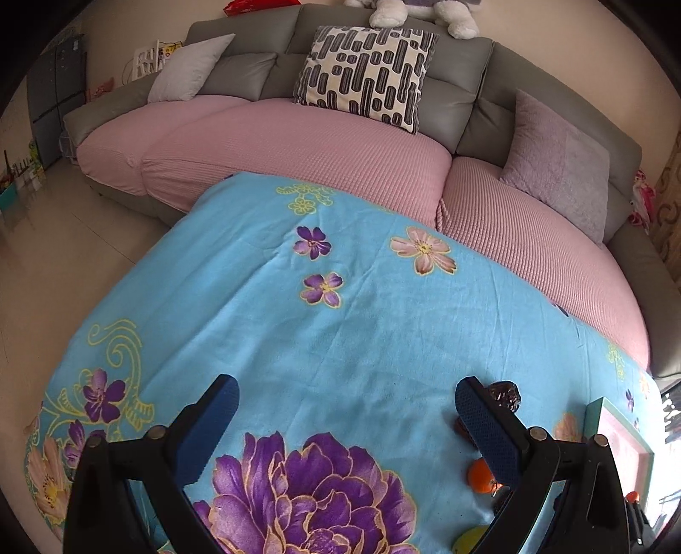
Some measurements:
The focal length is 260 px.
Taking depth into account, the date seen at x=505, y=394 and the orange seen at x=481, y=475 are 8cm apart.
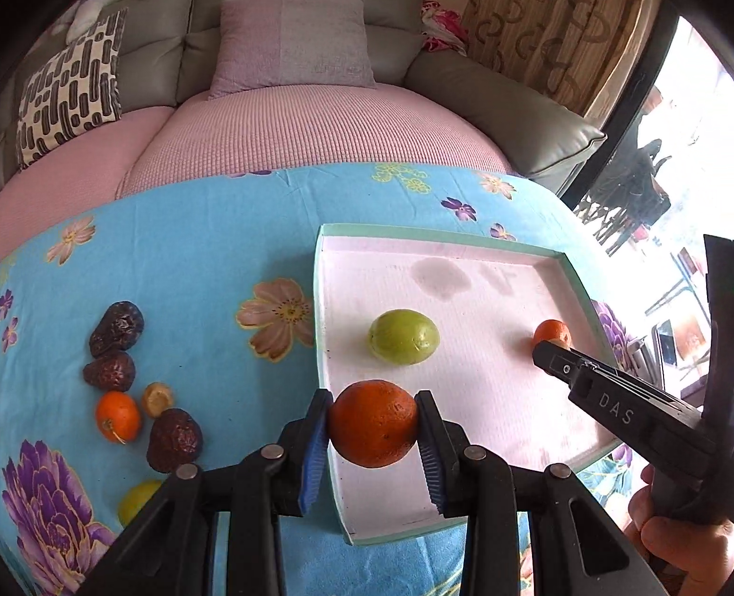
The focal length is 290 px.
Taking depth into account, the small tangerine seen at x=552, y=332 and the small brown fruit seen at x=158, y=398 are 31cm apart.
